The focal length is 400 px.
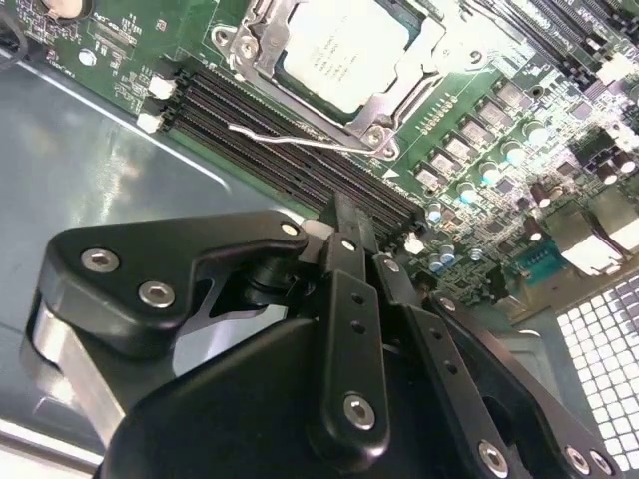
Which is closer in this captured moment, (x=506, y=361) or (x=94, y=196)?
(x=506, y=361)

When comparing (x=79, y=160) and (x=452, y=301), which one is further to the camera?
(x=79, y=160)

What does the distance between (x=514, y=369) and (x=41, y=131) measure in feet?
0.788

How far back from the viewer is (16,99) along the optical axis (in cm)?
19.5

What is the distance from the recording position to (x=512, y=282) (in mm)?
230

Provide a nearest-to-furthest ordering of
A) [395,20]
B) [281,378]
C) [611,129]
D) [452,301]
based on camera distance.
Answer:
[281,378], [452,301], [395,20], [611,129]

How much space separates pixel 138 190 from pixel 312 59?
120mm

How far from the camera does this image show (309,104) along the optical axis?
7.29 inches

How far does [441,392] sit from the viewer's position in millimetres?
77

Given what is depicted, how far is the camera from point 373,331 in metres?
0.085

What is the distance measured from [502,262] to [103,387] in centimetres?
22.7

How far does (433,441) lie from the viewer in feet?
0.237

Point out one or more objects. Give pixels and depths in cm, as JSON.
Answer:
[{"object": "cpu", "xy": [344, 45], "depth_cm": 16.4}]

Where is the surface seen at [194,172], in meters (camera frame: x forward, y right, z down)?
(0.213, -0.067, -0.035)

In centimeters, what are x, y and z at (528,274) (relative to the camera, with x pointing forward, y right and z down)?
(23.2, 12.4, 2.3)

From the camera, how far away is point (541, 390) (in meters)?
0.097

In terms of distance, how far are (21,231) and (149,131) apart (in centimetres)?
14.0

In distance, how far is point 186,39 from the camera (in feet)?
0.588
